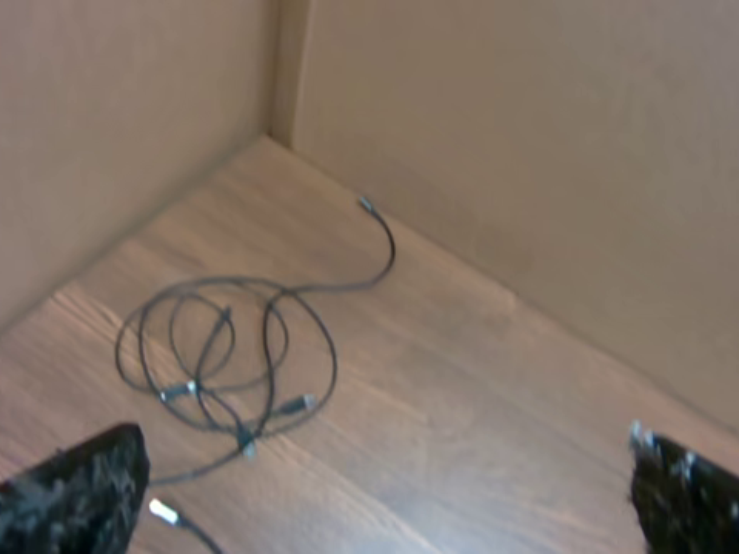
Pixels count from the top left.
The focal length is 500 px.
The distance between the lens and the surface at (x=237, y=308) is 67.0 centimeters.
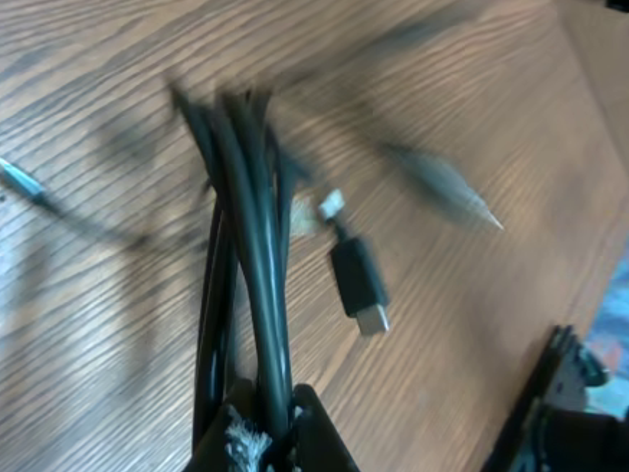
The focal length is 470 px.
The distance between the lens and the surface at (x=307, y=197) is 38.1 centimeters.
